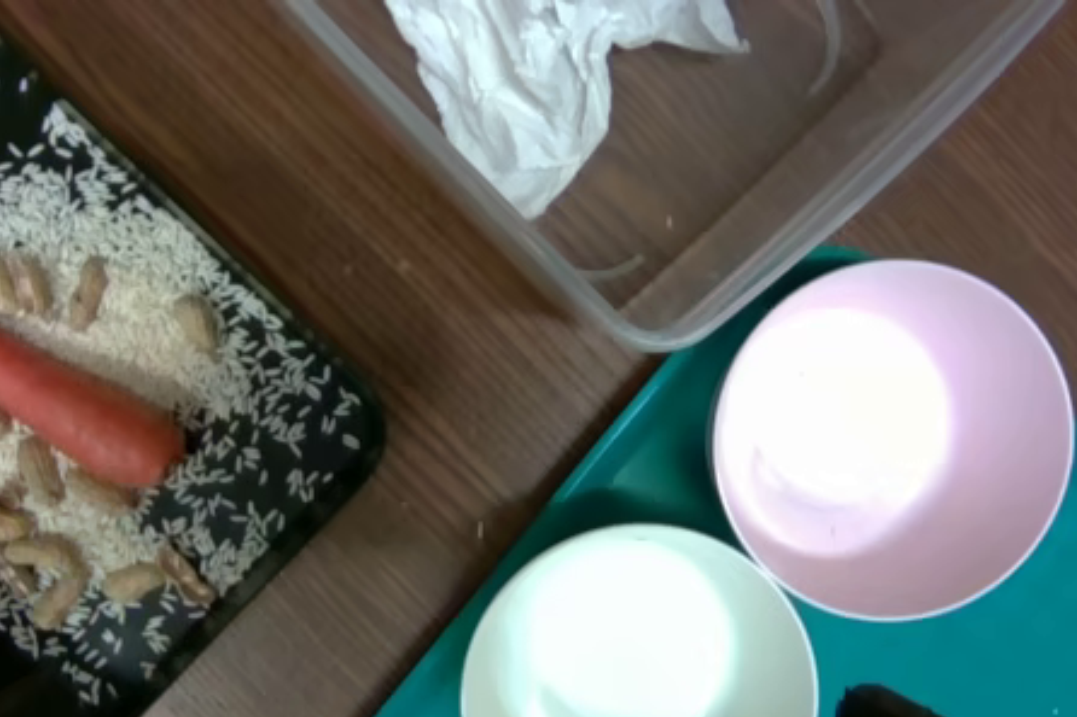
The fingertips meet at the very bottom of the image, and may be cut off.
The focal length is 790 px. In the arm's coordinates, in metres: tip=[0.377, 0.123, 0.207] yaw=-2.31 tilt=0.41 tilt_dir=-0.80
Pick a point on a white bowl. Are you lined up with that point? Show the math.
White bowl: at (638, 698)
Spot straight below the gripper: (443, 497)
Offset right in the image: about 0.075 m
Offset up in the image: about -0.076 m
Image right, in the arm's axes = (cos(yaw), sin(yaw)) = (cos(-2.31), sin(-2.31)) = (-0.674, -0.739)
Image up, in the arm's axes = (-sin(yaw), cos(yaw)) = (0.739, -0.674)
Move = offset right * image right + offset up * image up = 0.075 * (-0.674, -0.739) + (-0.076) * (0.739, -0.674) = (-0.107, -0.004) m
New position = tip + move = (0.377, 0.123) + (-0.107, -0.004) = (0.270, 0.119) m
Length of the move = sqrt((-0.107)^2 + (-0.004)^2) = 0.107 m
Lined up (within 0.02 m)? 0.107 >= 0.02, so no
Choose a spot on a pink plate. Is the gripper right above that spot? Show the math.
Pink plate: at (897, 426)
Spot straight below the gripper: (443, 497)
Offset right in the image: about 0.170 m
Offset up in the image: about 0.029 m
Image right, in the arm's axes = (cos(yaw), sin(yaw)) = (cos(-2.31), sin(-2.31)) = (-0.674, -0.739)
Image up, in the arm's axes = (-sin(yaw), cos(yaw)) = (0.739, -0.674)
Move = offset right * image right + offset up * image up = 0.170 * (-0.674, -0.739) + 0.029 * (0.739, -0.674) = (-0.093, -0.145) m
New position = tip + move = (0.377, 0.123) + (-0.093, -0.145) = (0.284, -0.022) m
Length of the move = sqrt((-0.093)^2 + (-0.145)^2) = 0.172 m
Lined up (within 0.02 m)? 0.172 >= 0.02, so no
